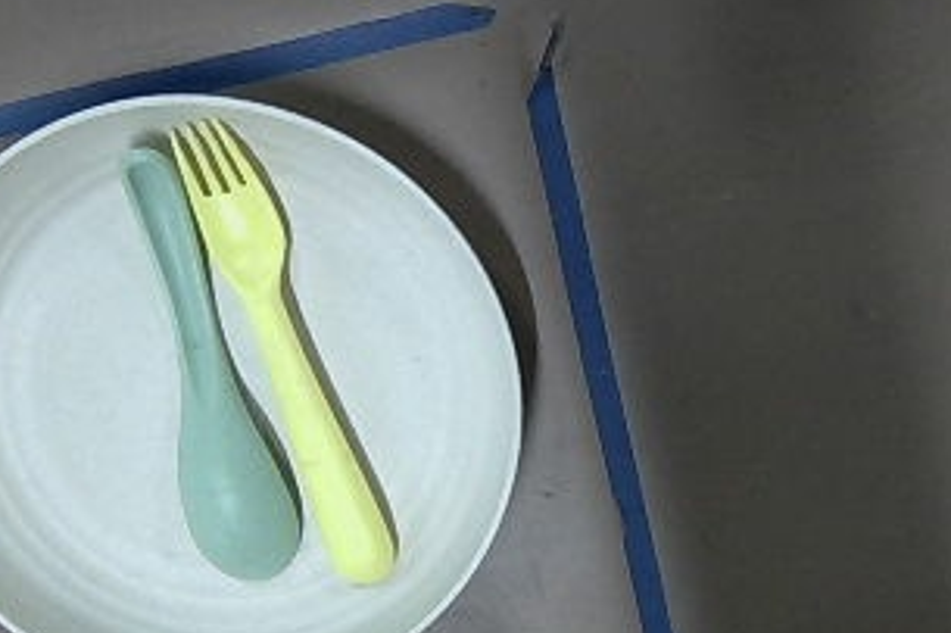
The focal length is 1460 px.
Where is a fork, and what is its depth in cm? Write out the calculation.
Location: (235, 207)
Edge pixels: (203, 123), (377, 577)
Size in pixels = √((377 - 203)² + (577 - 123)²) = 486 px
True size ≈ 16.2 cm
Depth = focal length × true size / size in pixels = 1460 × 16.2 / 486 = 48.7 cm
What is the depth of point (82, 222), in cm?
47.8
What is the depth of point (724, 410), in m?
0.500
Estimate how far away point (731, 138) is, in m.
0.478
